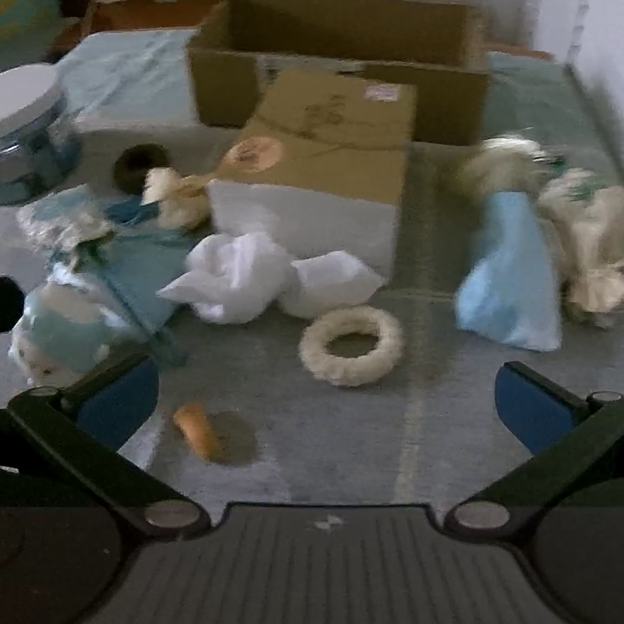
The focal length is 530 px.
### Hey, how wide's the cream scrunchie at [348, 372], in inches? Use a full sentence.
The estimated width of the cream scrunchie at [348, 372] is 1.9 in.

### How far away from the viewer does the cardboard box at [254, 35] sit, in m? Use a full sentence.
The range from the camera to the cardboard box at [254, 35] is 0.473 m.

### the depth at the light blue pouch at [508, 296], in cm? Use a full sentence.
In camera coordinates, the light blue pouch at [508, 296] has a depth of 23.7 cm.

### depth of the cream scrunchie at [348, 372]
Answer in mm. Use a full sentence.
The cream scrunchie at [348, 372] lies at roughly 231 mm from the camera.

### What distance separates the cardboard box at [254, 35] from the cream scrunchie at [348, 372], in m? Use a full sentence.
The actual distance between the cardboard box at [254, 35] and the cream scrunchie at [348, 372] is close to 0.363 m.

